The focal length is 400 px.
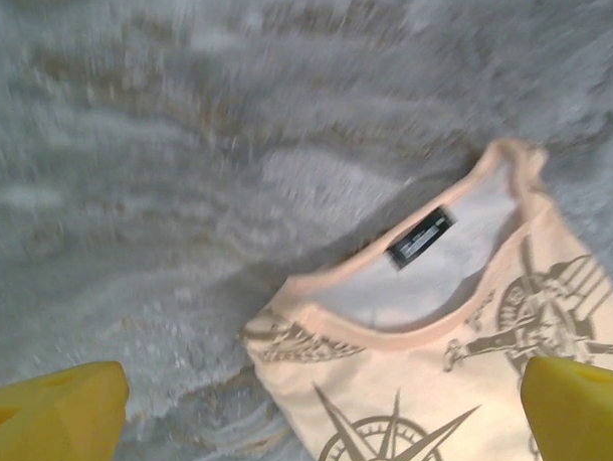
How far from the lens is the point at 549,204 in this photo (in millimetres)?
275

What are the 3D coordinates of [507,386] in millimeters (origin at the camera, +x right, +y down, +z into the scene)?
(122, 94, 233)

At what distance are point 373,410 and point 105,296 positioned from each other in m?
0.163

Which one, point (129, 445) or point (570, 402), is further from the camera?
point (129, 445)

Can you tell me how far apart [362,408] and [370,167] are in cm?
15.6

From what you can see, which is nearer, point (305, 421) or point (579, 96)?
point (305, 421)

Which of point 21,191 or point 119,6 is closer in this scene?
point 21,191

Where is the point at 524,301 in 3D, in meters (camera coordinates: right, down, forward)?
(0.146, 0.047, 0.258)

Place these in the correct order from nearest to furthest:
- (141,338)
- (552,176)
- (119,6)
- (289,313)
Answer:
1. (289,313)
2. (141,338)
3. (119,6)
4. (552,176)

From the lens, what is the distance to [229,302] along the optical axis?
238mm

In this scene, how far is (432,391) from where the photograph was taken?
0.220 metres

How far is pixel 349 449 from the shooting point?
0.210 metres

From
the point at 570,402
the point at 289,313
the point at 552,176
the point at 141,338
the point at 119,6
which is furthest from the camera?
the point at 552,176

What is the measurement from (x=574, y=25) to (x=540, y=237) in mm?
224

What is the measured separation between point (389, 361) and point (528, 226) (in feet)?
0.464

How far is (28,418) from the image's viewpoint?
67 mm

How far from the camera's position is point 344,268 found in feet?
0.770

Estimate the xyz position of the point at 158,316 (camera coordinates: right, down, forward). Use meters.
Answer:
(-0.085, 0.050, 0.229)

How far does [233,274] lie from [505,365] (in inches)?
6.98

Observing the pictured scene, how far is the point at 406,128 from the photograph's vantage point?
29.1 cm

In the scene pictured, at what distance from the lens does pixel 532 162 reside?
27.5 cm

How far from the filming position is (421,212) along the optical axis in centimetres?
25.0

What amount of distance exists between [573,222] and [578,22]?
0.197 meters
